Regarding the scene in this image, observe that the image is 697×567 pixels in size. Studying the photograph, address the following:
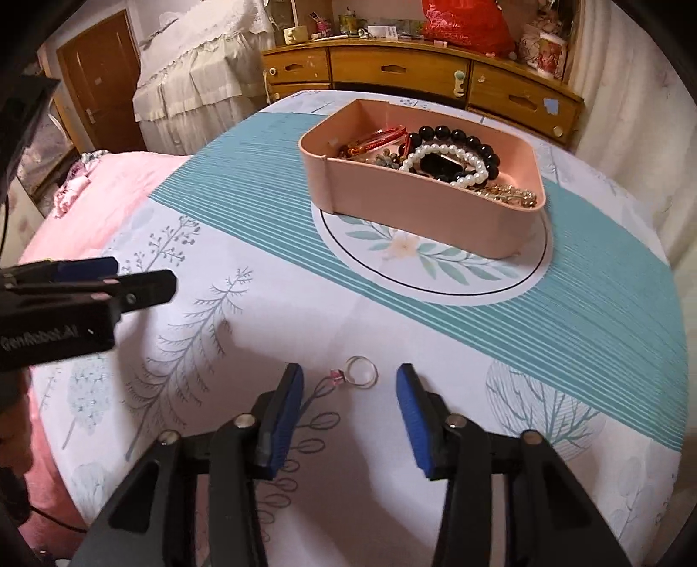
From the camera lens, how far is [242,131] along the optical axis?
0.311m

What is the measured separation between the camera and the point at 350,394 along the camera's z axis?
128 mm

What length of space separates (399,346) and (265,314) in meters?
0.080

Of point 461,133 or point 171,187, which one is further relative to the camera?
point 171,187

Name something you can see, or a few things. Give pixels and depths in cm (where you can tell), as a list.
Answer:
- pearl bracelet (442, 149)
- pink tray (417, 210): 15.8 cm
- small pink stone (360, 372): 13.3 cm

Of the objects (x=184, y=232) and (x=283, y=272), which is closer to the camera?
(x=283, y=272)

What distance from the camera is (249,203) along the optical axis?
212 millimetres

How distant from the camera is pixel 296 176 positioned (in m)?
0.225

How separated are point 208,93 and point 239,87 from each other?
0.224 meters

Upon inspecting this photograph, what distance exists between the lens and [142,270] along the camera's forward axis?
187mm

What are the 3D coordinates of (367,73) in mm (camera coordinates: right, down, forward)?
(63, -777, 665)

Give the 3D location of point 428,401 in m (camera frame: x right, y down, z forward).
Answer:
(0.029, 0.037, 0.090)

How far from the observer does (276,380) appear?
13.4 cm

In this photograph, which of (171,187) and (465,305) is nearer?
(465,305)

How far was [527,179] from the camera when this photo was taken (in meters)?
0.168

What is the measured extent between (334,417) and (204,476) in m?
0.084

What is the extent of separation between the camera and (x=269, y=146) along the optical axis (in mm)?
268

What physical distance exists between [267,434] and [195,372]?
0.095 metres
